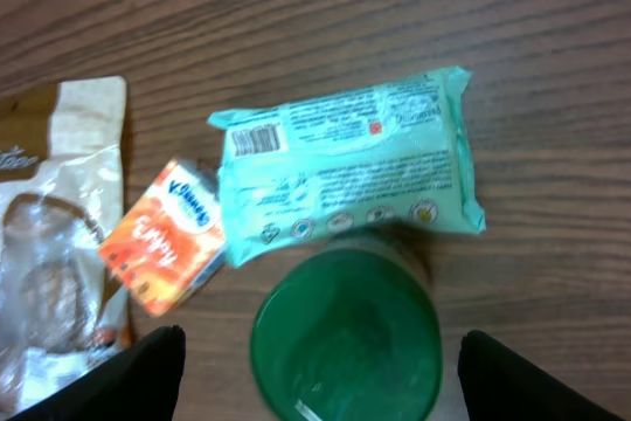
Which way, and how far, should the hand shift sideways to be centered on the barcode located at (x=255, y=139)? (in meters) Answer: Left: 0.034 m.
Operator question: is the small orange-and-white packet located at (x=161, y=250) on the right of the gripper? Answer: No.
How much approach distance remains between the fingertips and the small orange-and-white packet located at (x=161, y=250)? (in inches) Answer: Approximately 4.1 in.
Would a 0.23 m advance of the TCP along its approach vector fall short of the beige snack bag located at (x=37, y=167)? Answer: No.
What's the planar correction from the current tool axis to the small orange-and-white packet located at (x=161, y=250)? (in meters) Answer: Left: 0.088 m; down: 0.034 m.
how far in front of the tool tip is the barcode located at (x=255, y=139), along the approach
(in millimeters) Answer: Approximately 111 mm.
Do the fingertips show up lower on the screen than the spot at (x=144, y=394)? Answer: No.
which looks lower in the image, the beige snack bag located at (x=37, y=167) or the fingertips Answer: The fingertips.
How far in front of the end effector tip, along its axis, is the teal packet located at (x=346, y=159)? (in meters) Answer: Approximately 0.101 m.
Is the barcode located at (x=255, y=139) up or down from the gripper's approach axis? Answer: Up.
